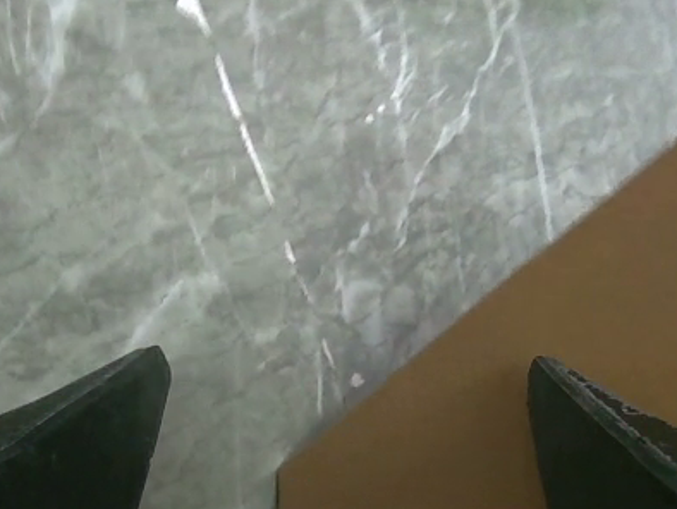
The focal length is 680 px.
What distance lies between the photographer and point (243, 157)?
0.264 metres

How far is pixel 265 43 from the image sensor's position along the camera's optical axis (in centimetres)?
28.8

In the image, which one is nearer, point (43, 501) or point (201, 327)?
point (43, 501)

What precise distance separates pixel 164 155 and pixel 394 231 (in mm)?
106

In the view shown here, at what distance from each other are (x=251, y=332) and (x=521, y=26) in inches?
11.12

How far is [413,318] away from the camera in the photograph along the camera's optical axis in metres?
0.291

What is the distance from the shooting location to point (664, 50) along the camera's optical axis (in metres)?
0.543

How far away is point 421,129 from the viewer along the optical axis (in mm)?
331

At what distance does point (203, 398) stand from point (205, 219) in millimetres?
64

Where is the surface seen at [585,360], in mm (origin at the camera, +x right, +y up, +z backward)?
(55, -24, -147)

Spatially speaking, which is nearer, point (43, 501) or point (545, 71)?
point (43, 501)

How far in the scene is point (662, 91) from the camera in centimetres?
51.8

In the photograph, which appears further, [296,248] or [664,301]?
[296,248]

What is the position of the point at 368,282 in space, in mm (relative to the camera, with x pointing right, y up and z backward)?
(13, -12, -282)

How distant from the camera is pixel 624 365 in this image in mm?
139

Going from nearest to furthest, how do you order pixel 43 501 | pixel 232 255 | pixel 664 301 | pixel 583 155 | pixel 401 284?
pixel 43 501 → pixel 664 301 → pixel 232 255 → pixel 401 284 → pixel 583 155

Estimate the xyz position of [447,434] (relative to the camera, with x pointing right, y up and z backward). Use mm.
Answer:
(29, -47, -174)

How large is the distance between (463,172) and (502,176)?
0.104 feet

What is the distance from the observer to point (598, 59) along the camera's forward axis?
1.537 ft

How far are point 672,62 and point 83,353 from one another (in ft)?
1.720

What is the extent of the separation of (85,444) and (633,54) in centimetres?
50.8

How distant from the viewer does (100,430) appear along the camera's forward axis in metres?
0.116

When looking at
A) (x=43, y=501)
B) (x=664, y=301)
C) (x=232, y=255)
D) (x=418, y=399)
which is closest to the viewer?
(x=43, y=501)
